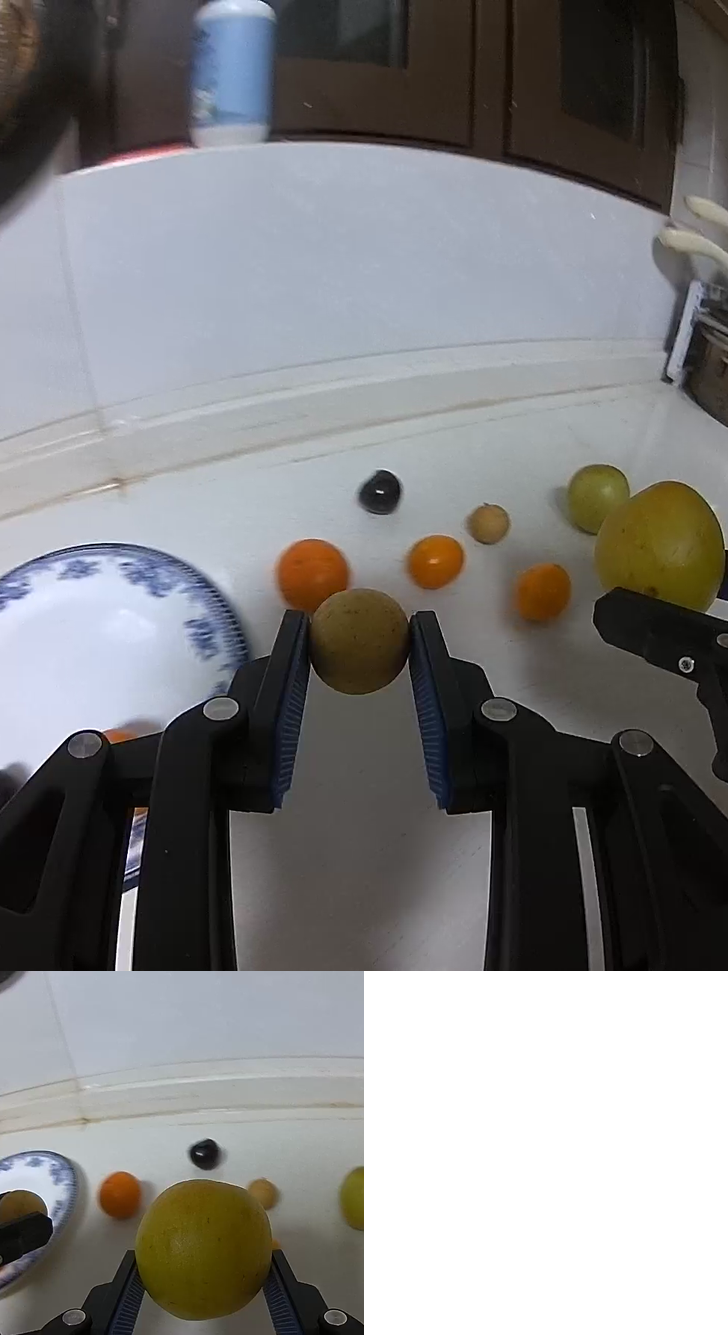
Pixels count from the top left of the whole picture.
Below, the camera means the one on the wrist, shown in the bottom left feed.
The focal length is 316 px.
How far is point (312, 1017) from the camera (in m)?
0.314
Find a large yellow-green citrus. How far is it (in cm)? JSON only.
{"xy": [203, 1248], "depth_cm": 9.2}
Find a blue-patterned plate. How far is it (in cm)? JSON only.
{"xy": [64, 1174], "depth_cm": 31.6}
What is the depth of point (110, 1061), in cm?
37.7
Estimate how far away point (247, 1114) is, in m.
0.379
